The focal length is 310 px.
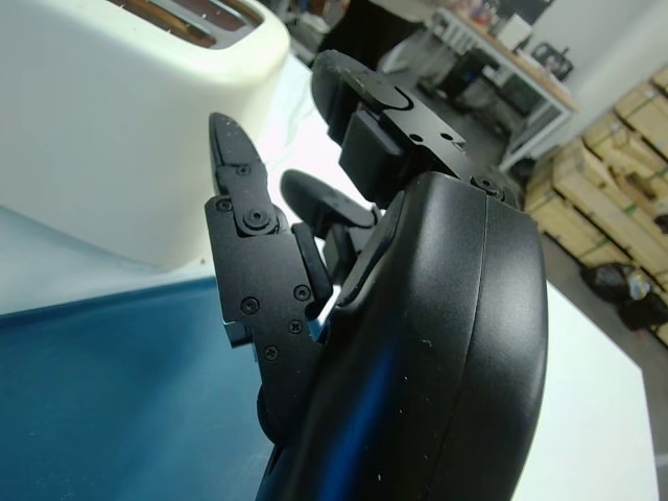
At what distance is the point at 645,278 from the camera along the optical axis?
2646 millimetres

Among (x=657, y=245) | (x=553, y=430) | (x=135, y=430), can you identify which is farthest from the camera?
(x=657, y=245)

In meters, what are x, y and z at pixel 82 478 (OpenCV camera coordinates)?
(-0.123, 0.117, 0.155)

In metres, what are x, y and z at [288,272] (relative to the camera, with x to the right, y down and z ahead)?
(-0.009, 0.007, 0.080)

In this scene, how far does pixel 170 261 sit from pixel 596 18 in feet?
15.380

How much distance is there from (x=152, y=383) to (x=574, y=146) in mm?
3647

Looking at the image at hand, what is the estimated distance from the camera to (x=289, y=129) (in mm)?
424

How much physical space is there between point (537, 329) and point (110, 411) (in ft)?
0.695

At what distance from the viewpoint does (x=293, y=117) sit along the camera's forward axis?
1.465ft

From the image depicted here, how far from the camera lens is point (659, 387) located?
2.426m

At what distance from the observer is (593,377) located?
0.434 metres

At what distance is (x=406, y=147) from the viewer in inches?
3.68

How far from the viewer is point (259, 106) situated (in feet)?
0.566

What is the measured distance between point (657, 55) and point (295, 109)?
4.173m

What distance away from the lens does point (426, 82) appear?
3399mm

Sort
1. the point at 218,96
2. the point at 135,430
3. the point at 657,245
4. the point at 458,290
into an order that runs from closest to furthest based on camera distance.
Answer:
the point at 458,290, the point at 218,96, the point at 135,430, the point at 657,245

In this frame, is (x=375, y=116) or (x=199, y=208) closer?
(x=375, y=116)

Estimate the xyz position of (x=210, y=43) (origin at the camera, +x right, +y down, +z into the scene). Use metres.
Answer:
(-0.055, -0.098, 0.151)

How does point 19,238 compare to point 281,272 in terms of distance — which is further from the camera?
point 19,238

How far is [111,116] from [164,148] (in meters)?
0.025

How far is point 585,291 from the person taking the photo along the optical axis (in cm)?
274.1

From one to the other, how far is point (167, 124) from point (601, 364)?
623 millimetres

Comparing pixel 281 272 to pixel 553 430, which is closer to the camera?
pixel 281 272
